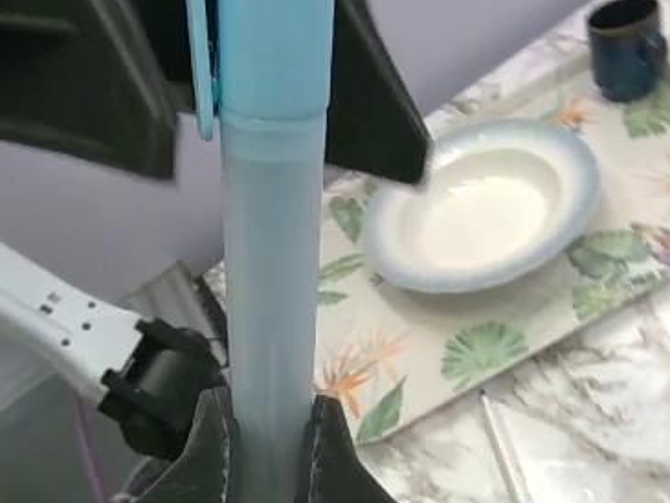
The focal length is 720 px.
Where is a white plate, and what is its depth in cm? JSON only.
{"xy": [514, 186], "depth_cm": 65.2}
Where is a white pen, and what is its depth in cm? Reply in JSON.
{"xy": [502, 445], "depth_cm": 50.9}
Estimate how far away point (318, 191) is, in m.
0.103
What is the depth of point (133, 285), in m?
0.836
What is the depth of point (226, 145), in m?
0.097
